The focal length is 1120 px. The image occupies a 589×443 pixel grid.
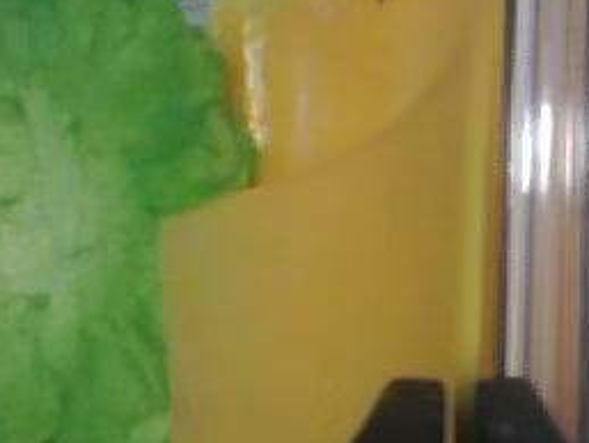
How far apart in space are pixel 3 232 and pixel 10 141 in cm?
1.9

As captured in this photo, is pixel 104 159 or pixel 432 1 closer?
pixel 432 1

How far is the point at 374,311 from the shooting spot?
0.151m

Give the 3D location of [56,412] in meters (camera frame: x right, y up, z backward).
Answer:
(-0.046, -0.037, -0.227)

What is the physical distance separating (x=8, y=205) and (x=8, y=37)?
0.115ft

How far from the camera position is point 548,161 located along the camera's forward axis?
0.138 meters

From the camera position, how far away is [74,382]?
0.739 ft

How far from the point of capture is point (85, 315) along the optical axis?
226 mm

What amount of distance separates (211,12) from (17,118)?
57 mm

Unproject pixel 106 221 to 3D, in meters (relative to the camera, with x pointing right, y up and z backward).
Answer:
(-0.036, 0.000, -0.224)

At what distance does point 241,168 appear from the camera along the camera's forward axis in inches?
7.96

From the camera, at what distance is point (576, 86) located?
14.8 centimetres

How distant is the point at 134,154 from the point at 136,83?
1.3 centimetres

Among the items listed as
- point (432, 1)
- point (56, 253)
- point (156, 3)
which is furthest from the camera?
point (56, 253)

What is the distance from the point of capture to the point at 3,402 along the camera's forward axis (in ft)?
0.774

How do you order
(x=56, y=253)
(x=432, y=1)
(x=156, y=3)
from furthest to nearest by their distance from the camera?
(x=56, y=253) → (x=156, y=3) → (x=432, y=1)

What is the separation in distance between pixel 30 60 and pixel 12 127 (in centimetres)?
1.5

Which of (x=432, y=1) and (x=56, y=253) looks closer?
(x=432, y=1)

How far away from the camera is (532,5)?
0.133 metres

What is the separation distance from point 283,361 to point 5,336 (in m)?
0.096

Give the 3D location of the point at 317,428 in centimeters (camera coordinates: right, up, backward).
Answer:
(0.3, -2.8, -15.4)

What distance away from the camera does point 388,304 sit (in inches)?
5.89
